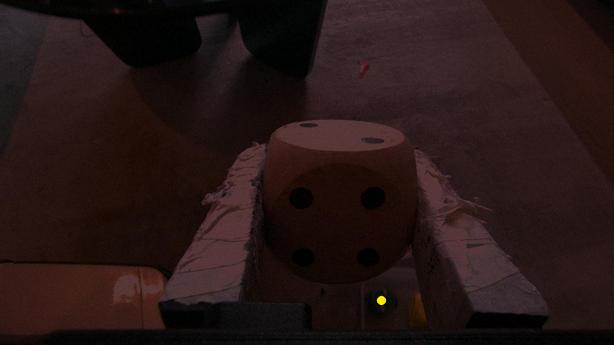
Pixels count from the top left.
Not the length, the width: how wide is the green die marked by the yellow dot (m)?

0.059 metres

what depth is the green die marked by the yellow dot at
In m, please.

0.604 metres

